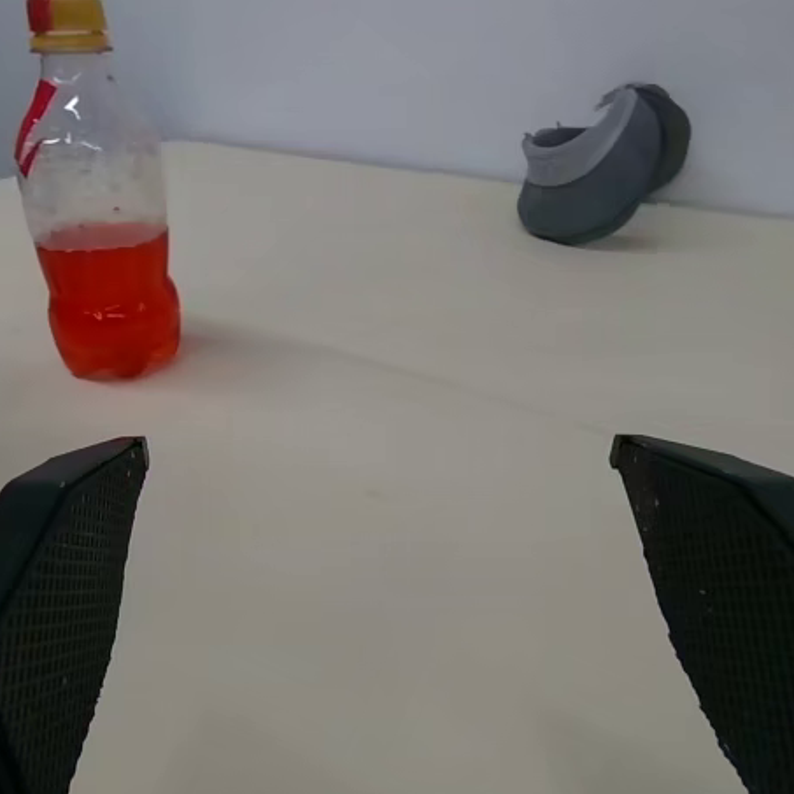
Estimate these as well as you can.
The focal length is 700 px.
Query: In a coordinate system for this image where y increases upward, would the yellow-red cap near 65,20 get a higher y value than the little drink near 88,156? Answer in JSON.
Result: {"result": "yes"}
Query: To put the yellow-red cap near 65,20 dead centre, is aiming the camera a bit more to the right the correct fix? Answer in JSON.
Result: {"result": "no"}
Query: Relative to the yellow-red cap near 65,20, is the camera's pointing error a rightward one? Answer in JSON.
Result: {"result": "yes"}
